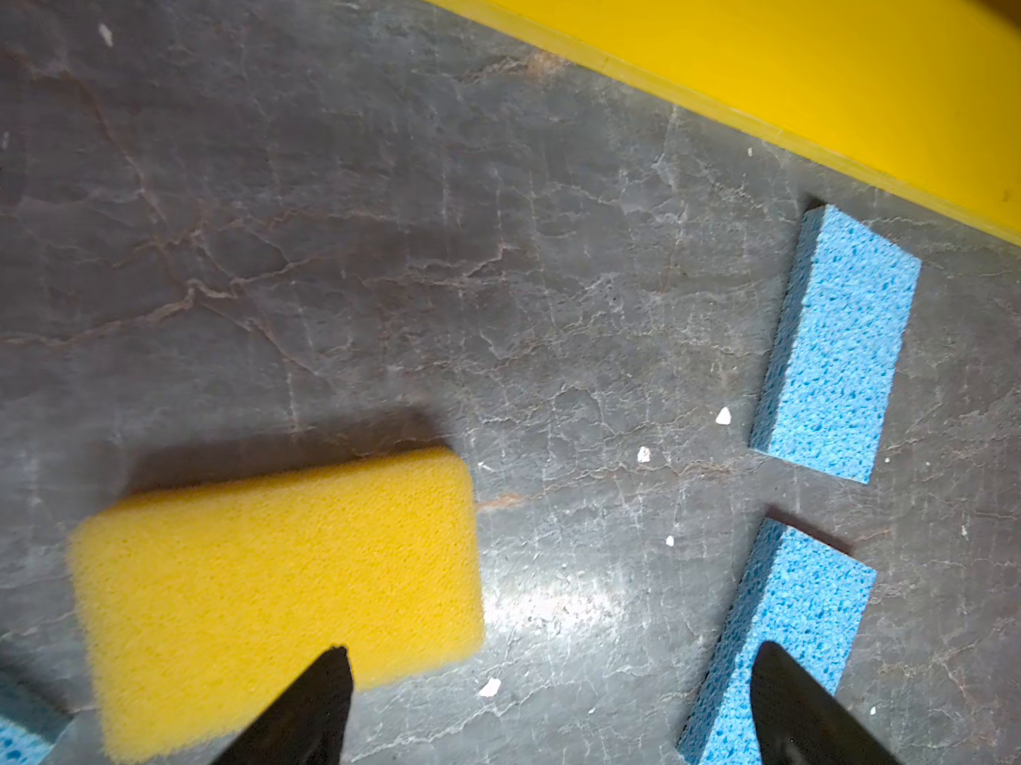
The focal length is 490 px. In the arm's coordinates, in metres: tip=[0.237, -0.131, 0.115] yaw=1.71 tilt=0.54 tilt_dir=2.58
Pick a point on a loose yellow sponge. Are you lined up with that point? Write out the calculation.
Loose yellow sponge: at (278, 588)
Going straight down, the gripper lands at: (461, 535)
Error right in the image ≈ -0.057 m
Error up in the image ≈ -0.008 m
Image right, in the arm's axes = (cos(yaw), sin(yaw)) = (cos(1.71), sin(1.71)) = (-0.139, 0.990)
Image up, in the arm's axes = (-sin(yaw), cos(yaw)) = (-0.990, -0.139)
Move = error right × image right + error up × image up = -0.057 × (-0.139, 0.990) + (-0.008) × (-0.990, -0.139) = (0.016, -0.055) m
Goal = tip + move = (0.237, -0.131) + (0.016, -0.055) = (0.253, -0.186) m
Length of the move = √(0.016² + (-0.055)²) = 0.057 m
Lined up (within 0.02 m)? 0.057 ≥ 0.02, so no
